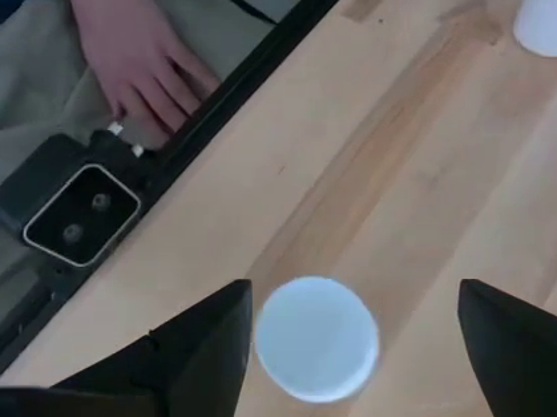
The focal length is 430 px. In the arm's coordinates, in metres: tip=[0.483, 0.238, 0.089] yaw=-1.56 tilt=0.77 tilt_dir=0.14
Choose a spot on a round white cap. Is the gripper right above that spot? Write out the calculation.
Round white cap: pixel (315, 337)
Where the gripper would land: (370, 328)
Offset right in the picture ~ -0.018 m
Offset up in the picture ~ -0.002 m
Picture right, in the arm's axes = (cos(yaw), sin(yaw)) = (cos(-1.56), sin(-1.56)) = (0.011, -1.000)
Picture up, in the arm's axes = (-sin(yaw), cos(yaw)) = (1.000, 0.011)
Move = offset right * picture right + offset up * picture up = -0.018 * (0.011, -1.000) + (-0.002) * (1.000, 0.011) = (-0.002, 0.018) m
New position = tip + move = (0.483, 0.238) + (-0.002, 0.018) = (0.481, 0.256) m
Length of the move = sqrt((-0.002)**2 + 0.018**2) = 0.018 m
Lined up (within 0.02 m)? 0.018 < 0.02, so yes
